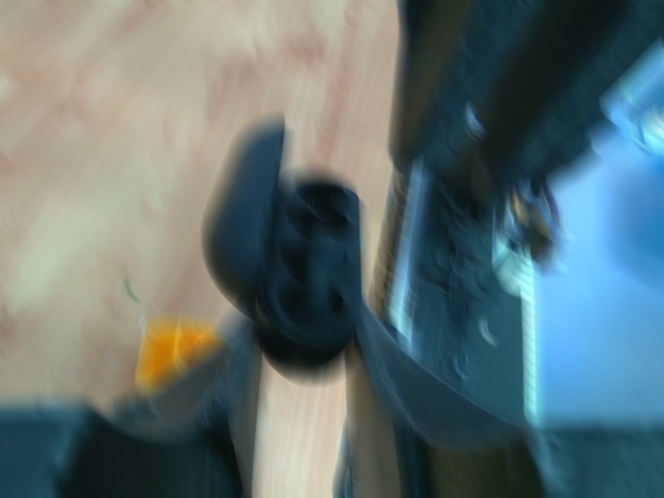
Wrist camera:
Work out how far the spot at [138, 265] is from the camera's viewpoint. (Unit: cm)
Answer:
Approximately 30.8 cm.
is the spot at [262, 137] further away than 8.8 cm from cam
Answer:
Yep.
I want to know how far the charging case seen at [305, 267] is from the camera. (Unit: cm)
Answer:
Approximately 11.8 cm.
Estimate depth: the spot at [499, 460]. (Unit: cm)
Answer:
Approximately 4.1 cm.
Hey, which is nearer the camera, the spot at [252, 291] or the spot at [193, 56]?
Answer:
The spot at [252, 291].
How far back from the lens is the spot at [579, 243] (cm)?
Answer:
Approximately 50.0 cm.
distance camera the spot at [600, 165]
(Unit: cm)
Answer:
Approximately 59.3 cm.
